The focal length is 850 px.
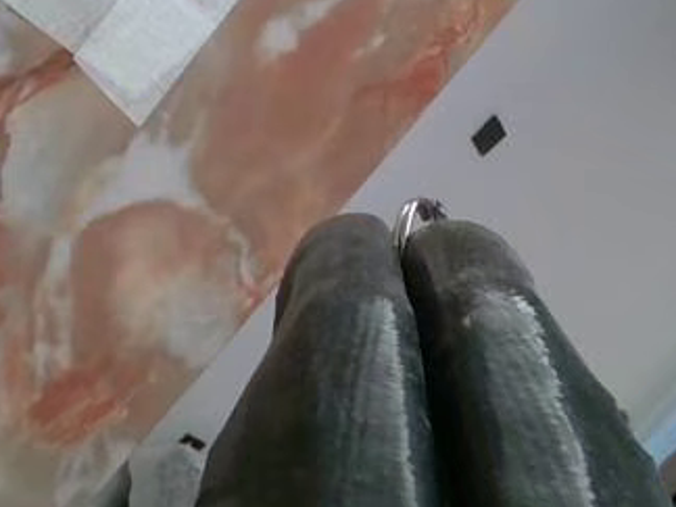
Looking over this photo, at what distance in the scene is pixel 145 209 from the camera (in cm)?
28.9

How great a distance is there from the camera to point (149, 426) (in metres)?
0.350

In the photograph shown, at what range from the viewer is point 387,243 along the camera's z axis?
89 millimetres

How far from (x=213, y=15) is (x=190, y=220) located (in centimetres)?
7.7

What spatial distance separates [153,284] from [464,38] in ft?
0.561

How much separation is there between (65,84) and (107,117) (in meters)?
0.019

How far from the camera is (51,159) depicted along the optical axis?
0.254 metres

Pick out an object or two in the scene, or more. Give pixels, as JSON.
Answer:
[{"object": "small metal ring", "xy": [422, 211]}]

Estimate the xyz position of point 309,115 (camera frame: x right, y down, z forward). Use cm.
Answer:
(-1.2, -5.3, 32.2)

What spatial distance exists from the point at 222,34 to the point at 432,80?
120mm

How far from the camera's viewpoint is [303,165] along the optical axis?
1.097ft

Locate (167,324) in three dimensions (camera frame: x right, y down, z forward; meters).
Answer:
(-0.067, 0.027, 0.327)

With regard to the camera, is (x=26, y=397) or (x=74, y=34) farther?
(x=26, y=397)

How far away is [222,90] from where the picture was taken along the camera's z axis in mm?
285

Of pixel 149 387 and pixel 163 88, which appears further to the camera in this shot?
pixel 149 387

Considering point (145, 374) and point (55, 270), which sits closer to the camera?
point (55, 270)

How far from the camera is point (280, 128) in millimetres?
314

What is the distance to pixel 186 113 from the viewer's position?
281mm
